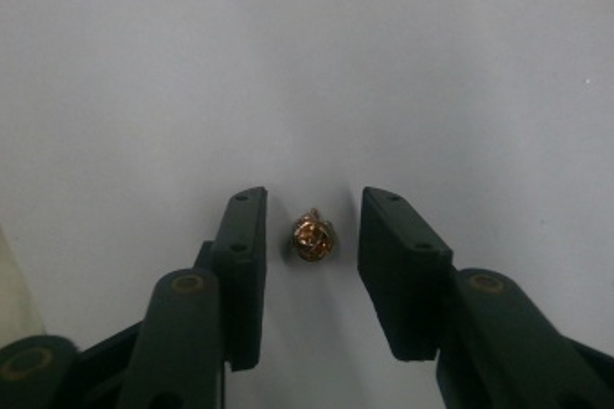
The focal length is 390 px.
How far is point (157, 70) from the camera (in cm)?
10.7
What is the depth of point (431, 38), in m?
0.110
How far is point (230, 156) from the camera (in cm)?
11.0
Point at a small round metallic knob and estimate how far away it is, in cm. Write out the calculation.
Location: (313, 239)
Opposite edges: (296, 221), (328, 253)
Size in pixels = sqrt((328 - 296)^2 + (253 - 221)^2) = 45 px
True size: about 1.3 cm
Depth = focal length * true size / size in pixels = 390 * 1.3 / 45 = 11.3 cm
